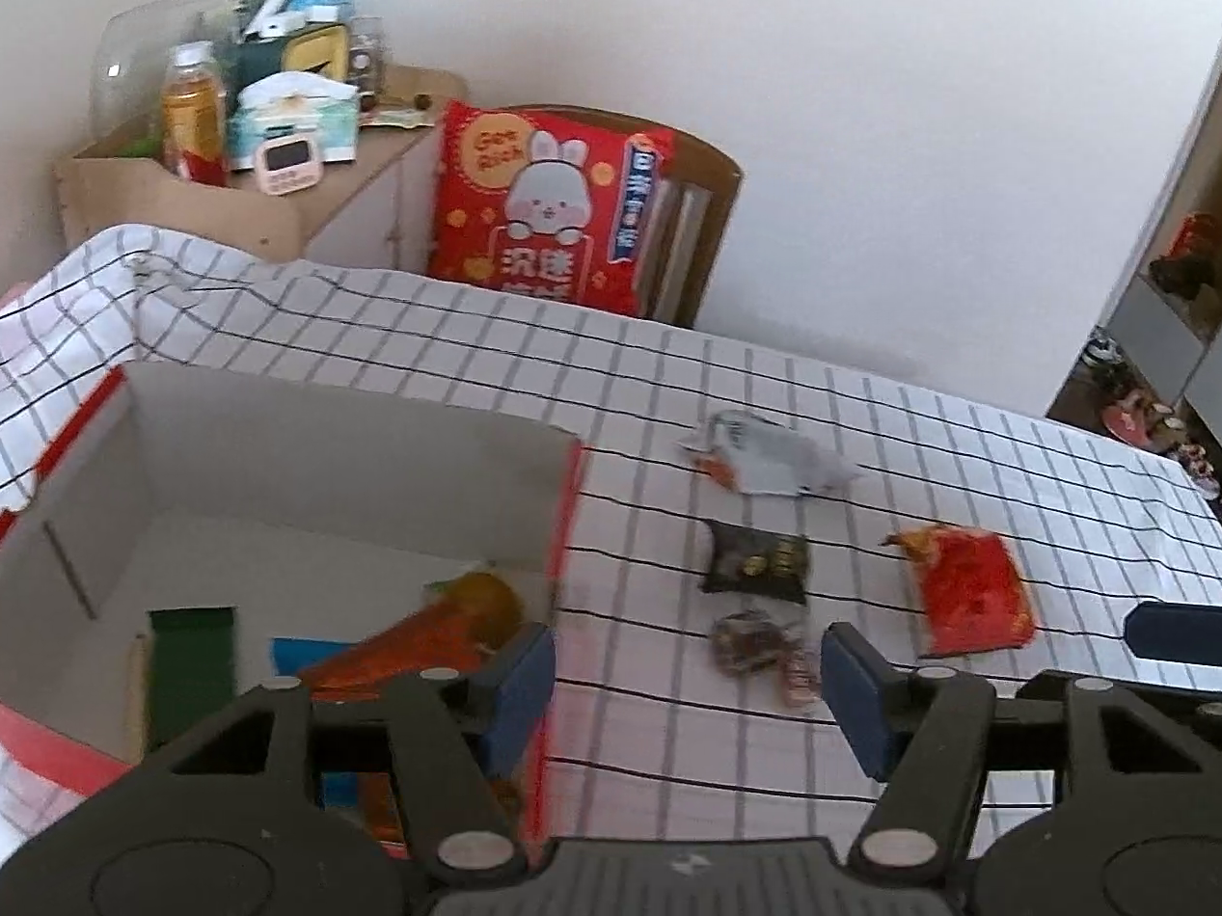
Question: Dragging both straight at the camera, does the orange packet located at 408,643 reach it after the black packet located at 755,561?
a) no
b) yes
Answer: a

Question: With x set to the orange packet located at 408,643's center column, would img[:, :x] contain the black packet located at 755,561's center?
a) no
b) yes
Answer: a

Question: Pulling the orange packet located at 408,643 toward the side edge of the photo it's farthest from: left or right?
a) right
b) left
Answer: a

Question: If I put my fingers on the right side of the red packet located at 967,590, from the camera's view, are they between the red packet located at 967,590 and the green packet located at 191,672?
a) no
b) yes
Answer: a

Question: Which of the black packet located at 755,561 or the green packet located at 191,672 would a right-to-left scan of the image pass over first?
a) the green packet
b) the black packet
Answer: b

Question: For a person standing where the camera is and facing the same way, which hand, left or right, is nearer to the white cardboard box located at 340,441?
a) right
b) left
Answer: b

